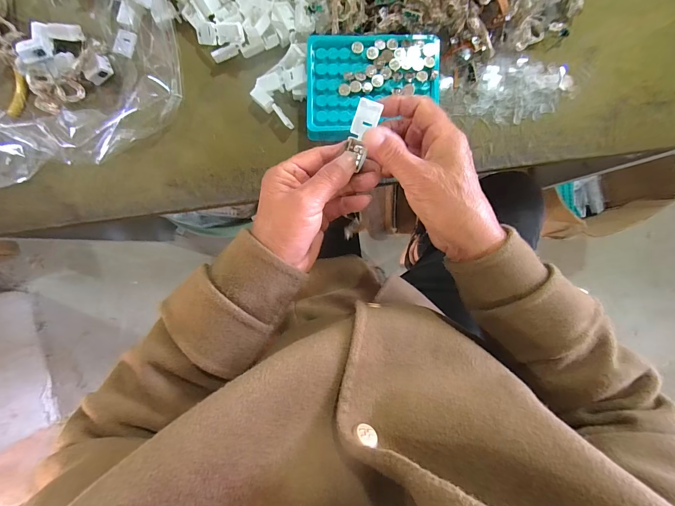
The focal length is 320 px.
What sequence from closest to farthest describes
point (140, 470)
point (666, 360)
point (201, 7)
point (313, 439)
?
point (140, 470) → point (313, 439) → point (201, 7) → point (666, 360)

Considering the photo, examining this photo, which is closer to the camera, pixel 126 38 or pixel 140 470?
pixel 140 470

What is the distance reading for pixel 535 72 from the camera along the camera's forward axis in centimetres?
34.2

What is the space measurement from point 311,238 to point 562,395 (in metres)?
0.232

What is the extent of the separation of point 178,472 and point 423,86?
1.162 feet

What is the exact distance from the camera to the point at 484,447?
0.171 metres

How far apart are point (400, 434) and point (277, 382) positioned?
0.080 m

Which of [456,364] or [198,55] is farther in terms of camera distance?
[198,55]

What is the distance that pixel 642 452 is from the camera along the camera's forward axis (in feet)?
0.663

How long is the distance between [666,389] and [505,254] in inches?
58.43

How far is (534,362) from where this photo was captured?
9.99 inches

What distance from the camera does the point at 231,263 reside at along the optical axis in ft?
0.808

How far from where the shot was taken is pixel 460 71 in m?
0.341

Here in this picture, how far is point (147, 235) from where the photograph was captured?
2.953ft

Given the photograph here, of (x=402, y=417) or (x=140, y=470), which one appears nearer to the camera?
(x=140, y=470)

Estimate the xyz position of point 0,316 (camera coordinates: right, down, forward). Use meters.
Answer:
(-0.949, 0.178, 0.891)

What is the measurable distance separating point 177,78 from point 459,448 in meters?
0.405

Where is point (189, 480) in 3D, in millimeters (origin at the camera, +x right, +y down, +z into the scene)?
(-71, 110, 152)

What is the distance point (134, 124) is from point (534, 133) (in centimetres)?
43.0

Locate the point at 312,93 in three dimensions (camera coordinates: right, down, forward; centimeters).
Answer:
(-2.5, -15.8, 31.4)

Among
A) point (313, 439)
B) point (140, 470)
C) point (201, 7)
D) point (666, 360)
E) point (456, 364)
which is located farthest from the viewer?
point (666, 360)

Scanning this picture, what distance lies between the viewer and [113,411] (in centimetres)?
23.4

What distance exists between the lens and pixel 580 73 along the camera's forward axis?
13.49 inches
